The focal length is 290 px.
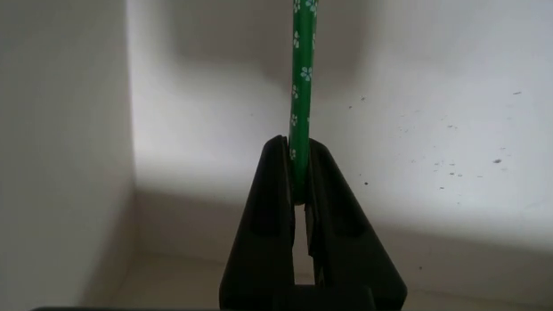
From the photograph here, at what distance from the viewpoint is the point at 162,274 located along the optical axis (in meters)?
0.197

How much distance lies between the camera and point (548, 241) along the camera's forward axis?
0.201 metres

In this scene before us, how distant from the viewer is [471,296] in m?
0.231

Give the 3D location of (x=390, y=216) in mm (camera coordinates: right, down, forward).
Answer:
(75, 40, 191)

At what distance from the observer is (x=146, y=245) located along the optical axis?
0.207m

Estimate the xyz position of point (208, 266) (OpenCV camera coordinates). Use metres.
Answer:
(-0.049, 0.080, 0.207)

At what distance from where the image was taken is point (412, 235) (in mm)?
200

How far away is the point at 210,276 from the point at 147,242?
0.169ft

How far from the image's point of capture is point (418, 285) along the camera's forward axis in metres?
0.224

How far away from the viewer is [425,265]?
214mm

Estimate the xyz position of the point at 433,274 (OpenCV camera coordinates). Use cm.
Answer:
(11.8, 8.9, 21.9)

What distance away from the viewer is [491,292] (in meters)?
0.229

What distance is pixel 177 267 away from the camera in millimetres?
203
